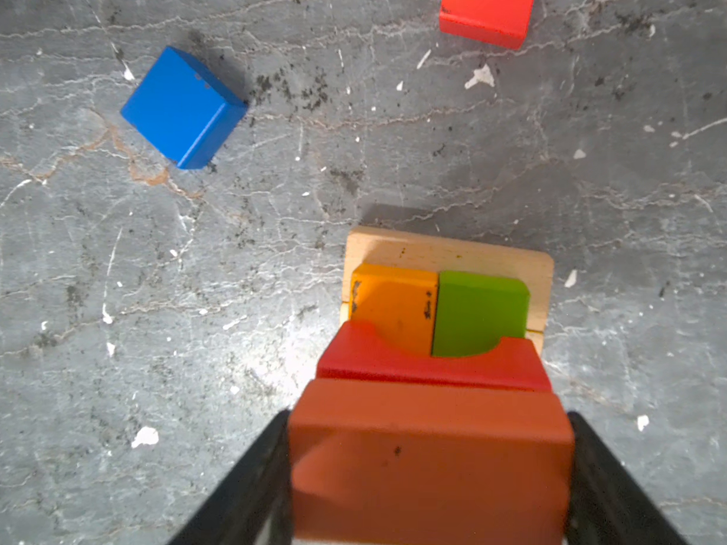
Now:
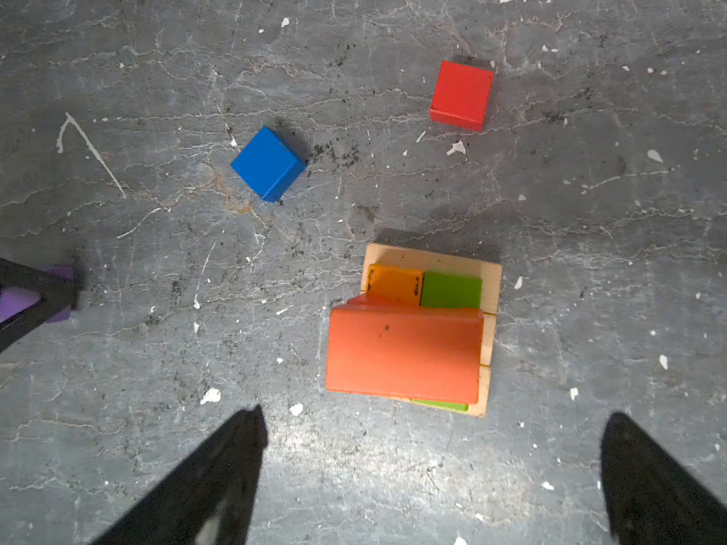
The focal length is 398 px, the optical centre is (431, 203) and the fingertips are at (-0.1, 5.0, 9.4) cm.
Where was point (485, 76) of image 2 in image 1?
out of view
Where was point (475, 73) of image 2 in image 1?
out of view
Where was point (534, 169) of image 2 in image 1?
[600, 109]
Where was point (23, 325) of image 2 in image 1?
out of view
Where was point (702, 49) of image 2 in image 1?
out of view
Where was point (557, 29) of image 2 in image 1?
out of view
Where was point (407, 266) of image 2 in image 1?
[411, 267]
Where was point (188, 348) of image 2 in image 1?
[104, 376]
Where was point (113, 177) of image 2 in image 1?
out of view
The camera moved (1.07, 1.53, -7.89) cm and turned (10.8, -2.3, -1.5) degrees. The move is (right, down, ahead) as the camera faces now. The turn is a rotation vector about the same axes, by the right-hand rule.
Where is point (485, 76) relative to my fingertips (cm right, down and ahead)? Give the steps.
Same point in image 1: out of view, so can't triangulate
Depth by eye ≈ 22.0 cm
Right of the camera ≈ 3.0 cm
Down from the camera ≈ -6.6 cm
From the fingertips = (right, down, depth) - fingertips = (3.0, -6.6, 22.0) - (-0.1, 5.0, 9.4) = (3.1, -11.6, 12.6) cm
If I closed now, would that point be between the fingertips? no
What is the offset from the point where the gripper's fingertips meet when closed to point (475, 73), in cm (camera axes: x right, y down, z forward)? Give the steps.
Same point in image 1: out of view, so can't triangulate
Depth by eye ≈ 22.1 cm
Right of the camera ≈ 2.4 cm
Down from the camera ≈ -6.8 cm
From the fingertips = (right, down, depth) - fingertips = (2.4, -6.8, 22.1) - (-0.1, 5.0, 9.4) = (2.5, -11.8, 12.7) cm
If I closed now, would that point be between the fingertips? no
